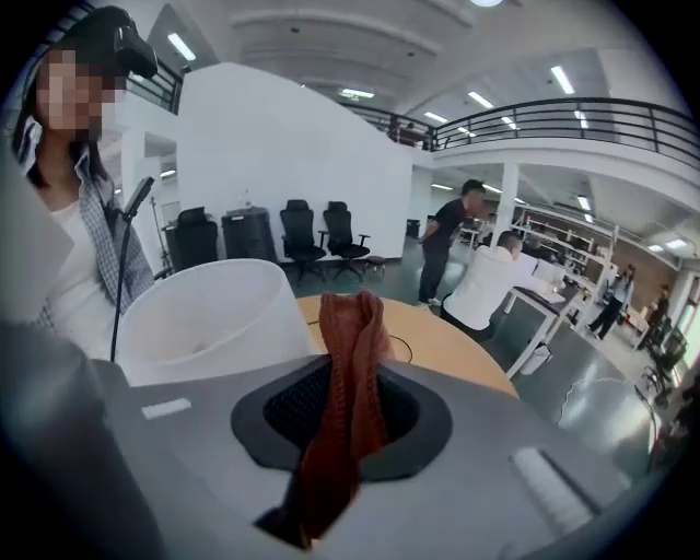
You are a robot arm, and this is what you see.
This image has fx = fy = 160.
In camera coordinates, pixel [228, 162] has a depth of 1.6 m.
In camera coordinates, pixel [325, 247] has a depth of 2.4 m.
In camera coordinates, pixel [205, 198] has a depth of 1.6 m.
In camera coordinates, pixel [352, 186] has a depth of 2.3 m.
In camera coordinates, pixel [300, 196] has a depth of 2.1 m.
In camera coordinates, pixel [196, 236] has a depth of 1.2 m.
